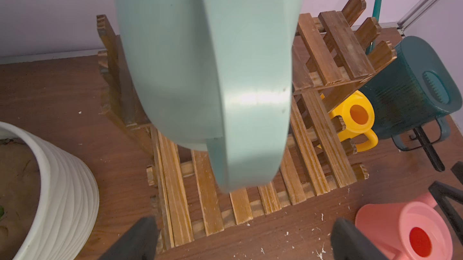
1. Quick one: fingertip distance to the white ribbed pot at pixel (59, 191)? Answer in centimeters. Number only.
30.1
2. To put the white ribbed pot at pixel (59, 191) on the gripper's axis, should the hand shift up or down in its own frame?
down
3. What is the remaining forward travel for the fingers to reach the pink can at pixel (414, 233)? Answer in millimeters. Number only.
168
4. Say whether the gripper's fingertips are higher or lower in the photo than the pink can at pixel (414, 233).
higher
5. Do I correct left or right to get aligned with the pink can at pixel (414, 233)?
right
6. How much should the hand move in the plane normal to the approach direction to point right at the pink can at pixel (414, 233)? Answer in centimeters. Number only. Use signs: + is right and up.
29.2, -26.5
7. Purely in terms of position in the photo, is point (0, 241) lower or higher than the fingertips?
lower
